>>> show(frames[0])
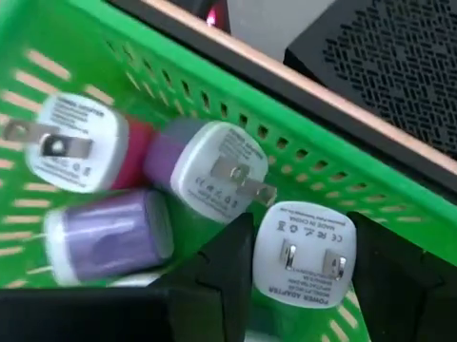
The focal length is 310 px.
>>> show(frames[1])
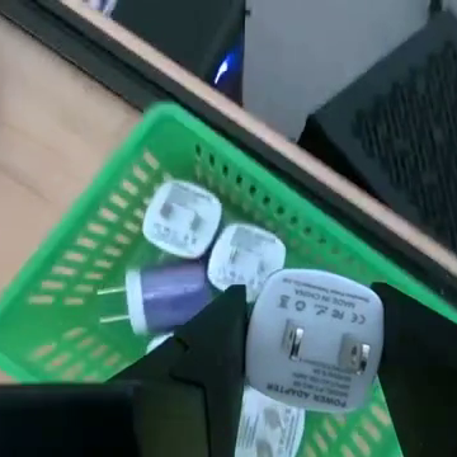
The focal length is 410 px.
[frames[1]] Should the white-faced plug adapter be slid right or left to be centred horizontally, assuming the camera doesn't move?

left

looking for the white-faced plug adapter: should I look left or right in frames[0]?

right

